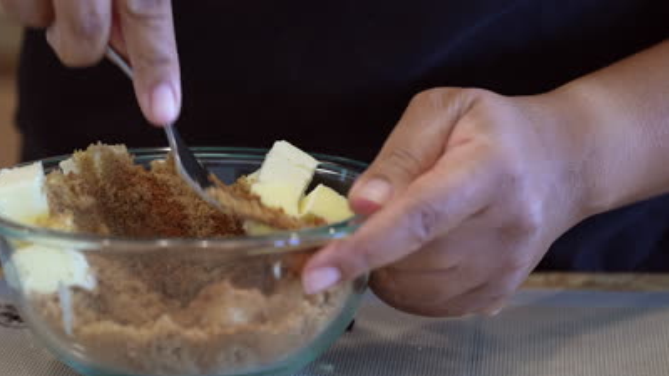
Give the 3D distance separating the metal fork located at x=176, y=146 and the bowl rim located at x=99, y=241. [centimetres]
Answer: 11.0
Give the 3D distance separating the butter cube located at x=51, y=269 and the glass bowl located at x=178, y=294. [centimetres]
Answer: 6.4
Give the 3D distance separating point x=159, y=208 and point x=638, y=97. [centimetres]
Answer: 27.8
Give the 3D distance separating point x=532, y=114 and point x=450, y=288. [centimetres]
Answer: 10.5
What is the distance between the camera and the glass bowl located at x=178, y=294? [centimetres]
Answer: 82.9
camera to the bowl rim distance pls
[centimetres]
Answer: 80.8
